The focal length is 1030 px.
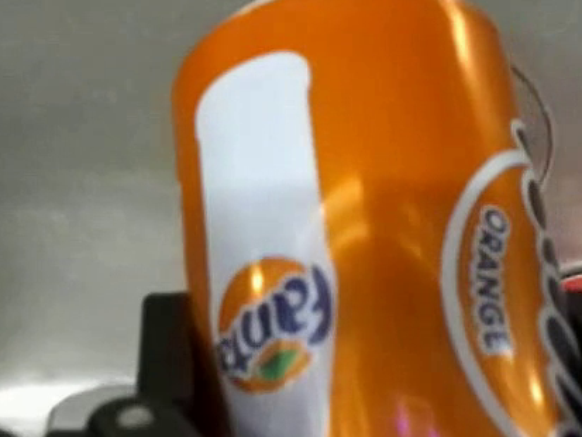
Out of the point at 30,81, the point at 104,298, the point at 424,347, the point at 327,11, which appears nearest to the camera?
the point at 424,347

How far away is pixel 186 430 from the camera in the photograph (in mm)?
120

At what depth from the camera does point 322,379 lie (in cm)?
13.4

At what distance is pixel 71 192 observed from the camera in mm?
338

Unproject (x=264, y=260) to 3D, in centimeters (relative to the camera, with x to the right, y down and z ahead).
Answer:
(-0.4, 0.6, 14.4)

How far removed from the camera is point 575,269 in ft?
1.278

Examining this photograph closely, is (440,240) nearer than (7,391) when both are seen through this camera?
Yes

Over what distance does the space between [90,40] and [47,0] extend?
18 mm

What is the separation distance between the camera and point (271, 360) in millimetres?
139

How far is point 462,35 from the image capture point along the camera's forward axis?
6.19 inches

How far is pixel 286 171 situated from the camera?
0.479 ft

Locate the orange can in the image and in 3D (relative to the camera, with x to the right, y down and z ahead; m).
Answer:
[368,162], at (0.010, -0.008, 0.143)

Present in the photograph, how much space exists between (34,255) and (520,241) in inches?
9.57

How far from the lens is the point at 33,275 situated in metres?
0.363

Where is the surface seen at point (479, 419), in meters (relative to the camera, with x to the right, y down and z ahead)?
(0.023, 0.025, 0.131)

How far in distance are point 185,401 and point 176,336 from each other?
0.018m

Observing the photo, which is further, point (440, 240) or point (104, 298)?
point (104, 298)

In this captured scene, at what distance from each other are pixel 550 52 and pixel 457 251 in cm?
19.3
